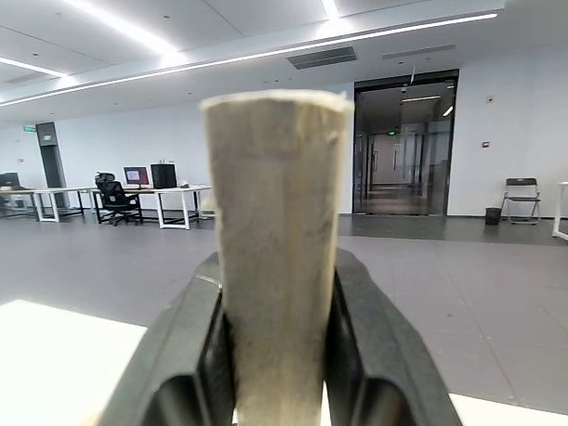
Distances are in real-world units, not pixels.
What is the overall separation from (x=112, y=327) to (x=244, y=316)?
0.61m

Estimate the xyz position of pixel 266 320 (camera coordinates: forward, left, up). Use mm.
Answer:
(62, 4, -24)

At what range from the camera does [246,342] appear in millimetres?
64

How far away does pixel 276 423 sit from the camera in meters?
0.07

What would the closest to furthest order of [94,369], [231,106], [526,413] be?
[231,106] < [526,413] < [94,369]

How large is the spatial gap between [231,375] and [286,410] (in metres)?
0.02

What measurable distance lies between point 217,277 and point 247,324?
1.4 centimetres

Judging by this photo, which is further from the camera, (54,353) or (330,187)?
(54,353)

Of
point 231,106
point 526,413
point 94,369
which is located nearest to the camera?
point 231,106

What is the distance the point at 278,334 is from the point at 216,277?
2.0 cm

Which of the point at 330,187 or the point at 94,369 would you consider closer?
the point at 330,187

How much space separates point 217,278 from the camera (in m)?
0.07

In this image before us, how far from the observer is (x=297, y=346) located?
64 millimetres

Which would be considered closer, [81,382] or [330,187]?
[330,187]

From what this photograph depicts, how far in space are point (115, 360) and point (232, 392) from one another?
486mm

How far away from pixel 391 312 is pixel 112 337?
0.59m

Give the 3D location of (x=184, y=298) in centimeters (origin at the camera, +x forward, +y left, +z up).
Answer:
(6.3, 2.3, -1.9)

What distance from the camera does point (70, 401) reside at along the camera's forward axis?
354 millimetres

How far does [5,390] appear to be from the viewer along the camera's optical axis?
37.0 centimetres

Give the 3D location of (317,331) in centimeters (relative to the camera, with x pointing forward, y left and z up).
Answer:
(6.4, -0.8, -2.8)

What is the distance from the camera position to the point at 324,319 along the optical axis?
0.208 ft

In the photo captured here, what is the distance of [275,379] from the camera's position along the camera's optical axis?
0.07 m

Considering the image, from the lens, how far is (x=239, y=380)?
67 millimetres
